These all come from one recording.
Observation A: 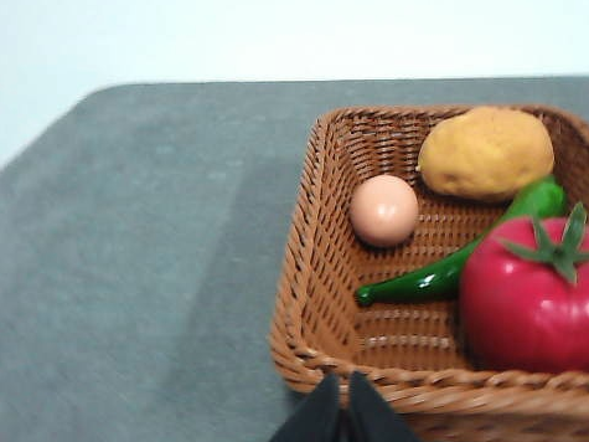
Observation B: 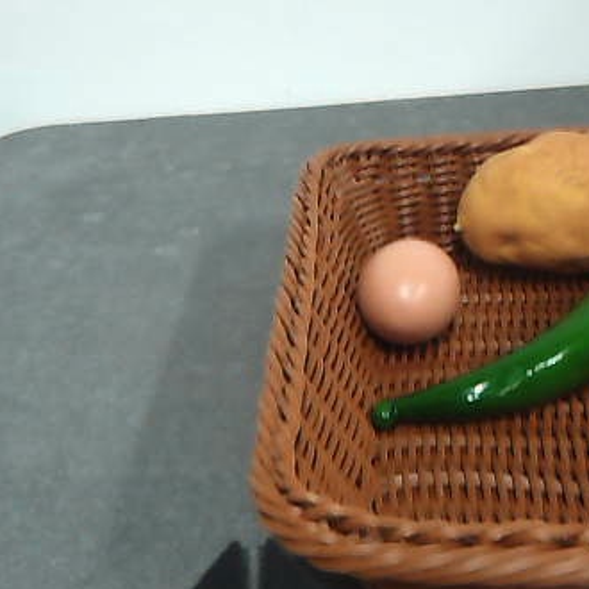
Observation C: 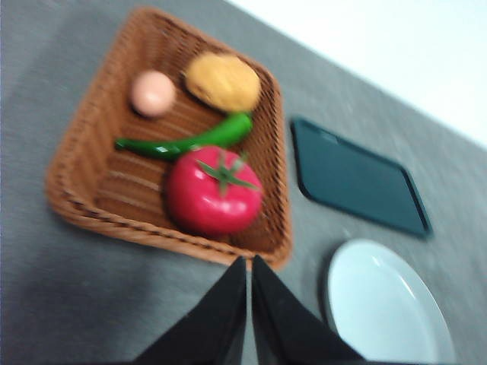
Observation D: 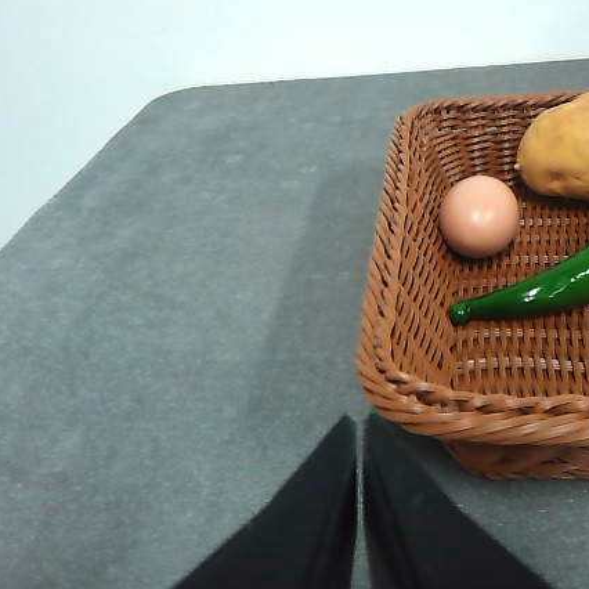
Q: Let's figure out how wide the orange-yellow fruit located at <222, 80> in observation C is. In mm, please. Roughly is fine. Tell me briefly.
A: It measures about 63 mm.
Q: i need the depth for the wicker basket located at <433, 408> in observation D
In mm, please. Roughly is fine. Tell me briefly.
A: About 198 mm.
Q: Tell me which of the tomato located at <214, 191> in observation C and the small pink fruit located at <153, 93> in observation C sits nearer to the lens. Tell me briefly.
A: Pretty sure it's the tomato.
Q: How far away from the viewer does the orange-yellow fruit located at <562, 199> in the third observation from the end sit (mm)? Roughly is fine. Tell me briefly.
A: It's about 355 mm away.
